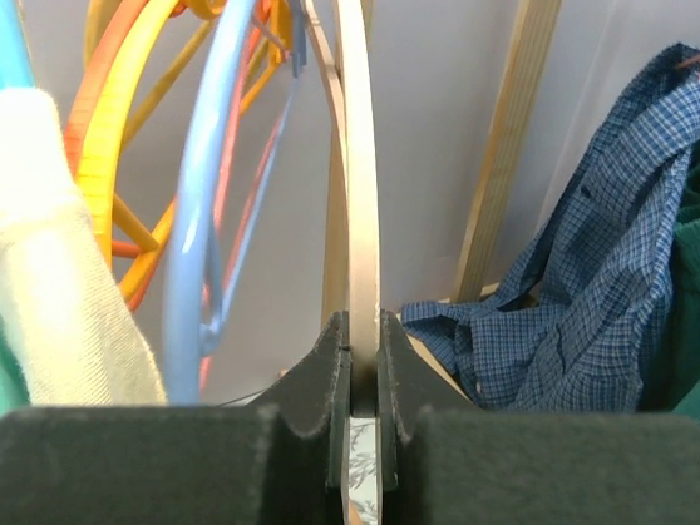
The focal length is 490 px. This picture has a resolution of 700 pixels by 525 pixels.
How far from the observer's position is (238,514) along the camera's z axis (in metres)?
0.032

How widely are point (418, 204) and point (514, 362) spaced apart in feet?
0.759

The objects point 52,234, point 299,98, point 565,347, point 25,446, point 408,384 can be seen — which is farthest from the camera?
point 299,98

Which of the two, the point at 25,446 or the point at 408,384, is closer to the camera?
the point at 25,446

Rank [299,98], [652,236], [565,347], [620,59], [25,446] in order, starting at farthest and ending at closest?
[620,59] > [299,98] > [565,347] > [652,236] > [25,446]

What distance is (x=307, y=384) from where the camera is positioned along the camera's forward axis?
89 mm

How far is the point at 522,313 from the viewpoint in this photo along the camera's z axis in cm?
62.2

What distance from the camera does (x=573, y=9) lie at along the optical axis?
56.1 cm

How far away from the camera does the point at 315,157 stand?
1.744 feet

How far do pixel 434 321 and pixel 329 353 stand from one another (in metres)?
0.609

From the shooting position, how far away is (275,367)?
0.674 m

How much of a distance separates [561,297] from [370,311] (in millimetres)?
571

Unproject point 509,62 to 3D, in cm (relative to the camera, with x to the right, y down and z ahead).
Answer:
(17.3, -21.7, 52.2)

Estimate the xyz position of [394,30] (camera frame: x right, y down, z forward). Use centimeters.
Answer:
(4.5, -23.6, 49.6)

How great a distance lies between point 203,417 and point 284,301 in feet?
1.933

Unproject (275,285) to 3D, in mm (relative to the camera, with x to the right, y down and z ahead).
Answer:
(-89, 27, 598)

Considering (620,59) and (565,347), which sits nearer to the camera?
(565,347)

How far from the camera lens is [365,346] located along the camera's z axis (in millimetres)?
107

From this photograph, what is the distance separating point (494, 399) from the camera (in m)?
0.591

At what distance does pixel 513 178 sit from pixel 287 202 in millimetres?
289

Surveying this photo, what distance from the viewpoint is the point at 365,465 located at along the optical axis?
1.905 ft

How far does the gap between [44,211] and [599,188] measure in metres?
0.402

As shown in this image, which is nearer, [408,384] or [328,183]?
[408,384]
